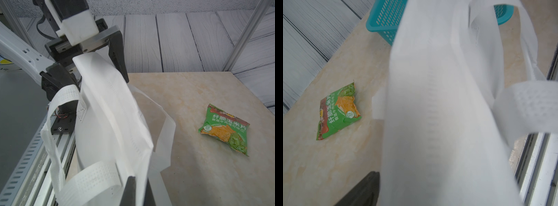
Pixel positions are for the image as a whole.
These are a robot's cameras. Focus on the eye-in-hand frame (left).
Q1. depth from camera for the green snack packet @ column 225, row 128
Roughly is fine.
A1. Maybe 34 cm.

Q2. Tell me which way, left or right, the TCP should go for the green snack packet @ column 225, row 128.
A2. Right.

